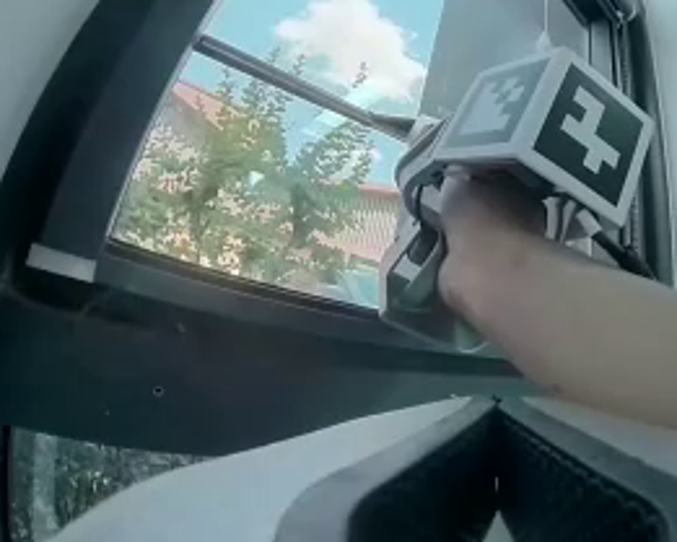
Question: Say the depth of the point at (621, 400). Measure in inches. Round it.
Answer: About 5 in.

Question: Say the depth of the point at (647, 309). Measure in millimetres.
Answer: About 121 mm.

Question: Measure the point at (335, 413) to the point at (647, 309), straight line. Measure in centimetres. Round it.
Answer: About 20 cm.

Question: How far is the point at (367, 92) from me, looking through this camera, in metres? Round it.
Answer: About 0.43 m.

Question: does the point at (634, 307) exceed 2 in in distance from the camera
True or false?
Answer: True.

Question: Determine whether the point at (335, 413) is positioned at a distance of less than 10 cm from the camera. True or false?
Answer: False.

